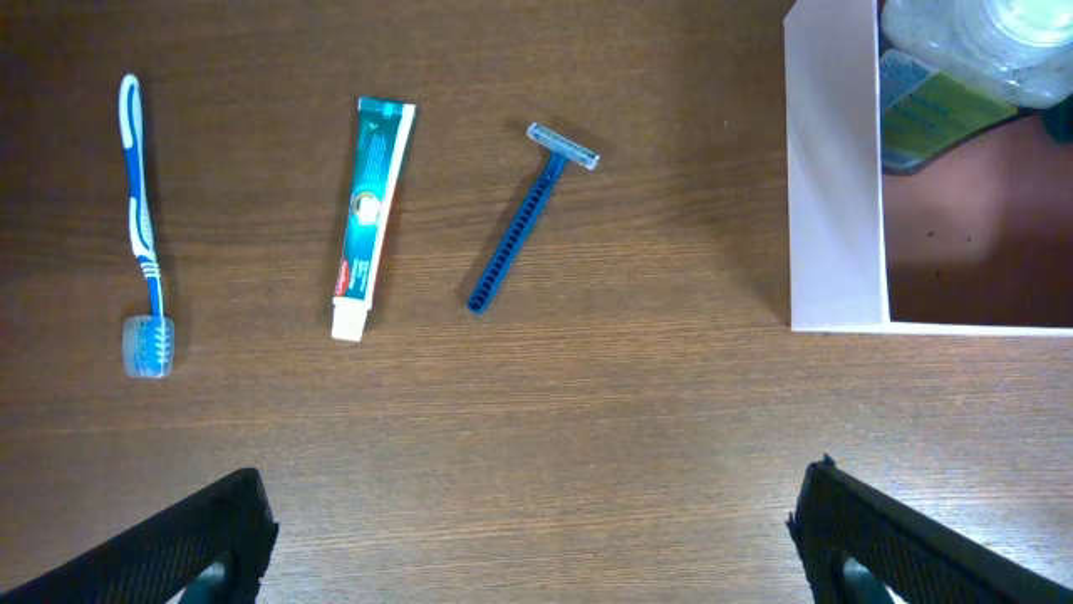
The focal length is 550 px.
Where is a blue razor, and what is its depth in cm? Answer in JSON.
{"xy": [564, 150], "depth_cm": 31.5}
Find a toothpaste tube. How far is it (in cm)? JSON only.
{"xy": [386, 118], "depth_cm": 32.6}
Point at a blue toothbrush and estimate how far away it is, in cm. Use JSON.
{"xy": [146, 329], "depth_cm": 31.6}
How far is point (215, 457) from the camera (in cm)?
32.1
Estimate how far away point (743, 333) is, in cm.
31.3
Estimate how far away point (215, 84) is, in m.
0.342
